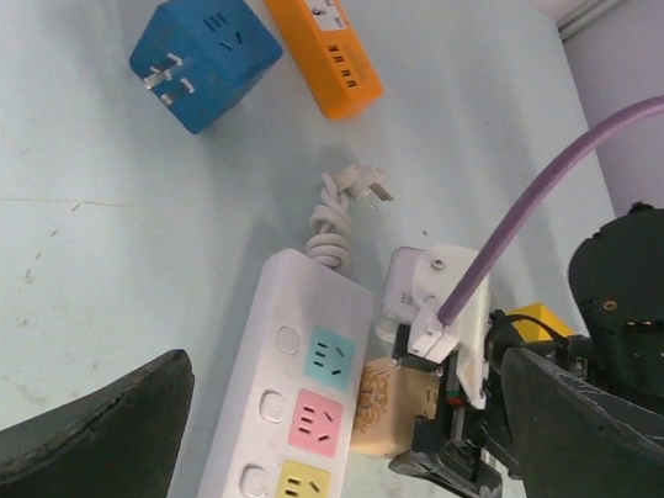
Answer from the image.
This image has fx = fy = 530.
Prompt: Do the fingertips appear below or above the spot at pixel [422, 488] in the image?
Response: above

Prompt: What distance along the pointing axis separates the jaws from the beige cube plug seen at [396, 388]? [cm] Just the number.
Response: 8.5

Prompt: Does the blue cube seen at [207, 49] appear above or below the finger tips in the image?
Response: above

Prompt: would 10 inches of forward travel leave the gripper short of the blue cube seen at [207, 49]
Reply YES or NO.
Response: NO

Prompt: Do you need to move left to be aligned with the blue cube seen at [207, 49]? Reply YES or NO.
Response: YES

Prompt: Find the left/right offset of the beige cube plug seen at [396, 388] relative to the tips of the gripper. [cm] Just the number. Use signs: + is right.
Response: 2.8

